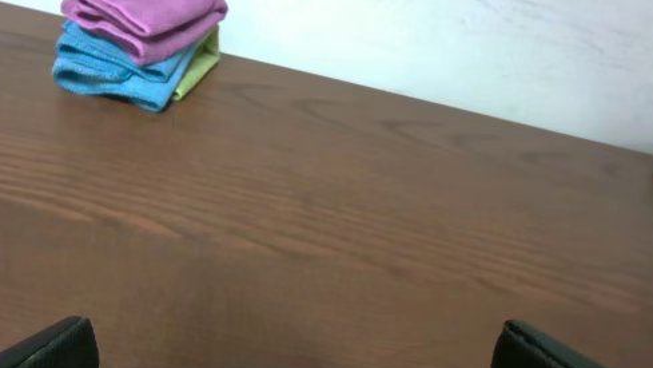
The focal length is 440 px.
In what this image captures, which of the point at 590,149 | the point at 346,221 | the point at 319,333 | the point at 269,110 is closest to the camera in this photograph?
the point at 319,333

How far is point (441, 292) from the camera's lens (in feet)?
1.135

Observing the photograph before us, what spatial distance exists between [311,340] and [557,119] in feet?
1.940

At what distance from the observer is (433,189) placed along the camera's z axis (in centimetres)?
46.3

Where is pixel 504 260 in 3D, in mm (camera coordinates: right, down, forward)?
(159, 69, 402)

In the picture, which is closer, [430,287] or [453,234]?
[430,287]

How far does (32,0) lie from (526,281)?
2.198 ft

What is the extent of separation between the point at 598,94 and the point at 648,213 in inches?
8.25

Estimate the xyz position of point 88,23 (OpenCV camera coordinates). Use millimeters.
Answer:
(-224, -151, 392)

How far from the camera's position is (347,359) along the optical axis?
27.5 cm

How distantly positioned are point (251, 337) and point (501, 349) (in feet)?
0.654

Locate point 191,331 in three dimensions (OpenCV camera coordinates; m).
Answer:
(-0.082, 0.089, 0.257)

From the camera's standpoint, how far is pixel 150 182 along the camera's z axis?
348mm

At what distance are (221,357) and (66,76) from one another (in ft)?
1.060

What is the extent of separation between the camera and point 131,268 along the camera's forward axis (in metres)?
0.279

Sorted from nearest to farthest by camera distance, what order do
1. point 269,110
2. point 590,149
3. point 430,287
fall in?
point 430,287
point 269,110
point 590,149

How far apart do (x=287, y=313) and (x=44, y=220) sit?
182 millimetres

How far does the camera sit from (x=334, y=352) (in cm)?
27.6

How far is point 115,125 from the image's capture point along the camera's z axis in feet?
1.300

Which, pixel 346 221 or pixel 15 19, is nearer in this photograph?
pixel 346 221

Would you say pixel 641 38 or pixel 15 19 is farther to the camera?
pixel 641 38

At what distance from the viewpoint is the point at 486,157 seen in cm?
55.8

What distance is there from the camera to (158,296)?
10.59 inches
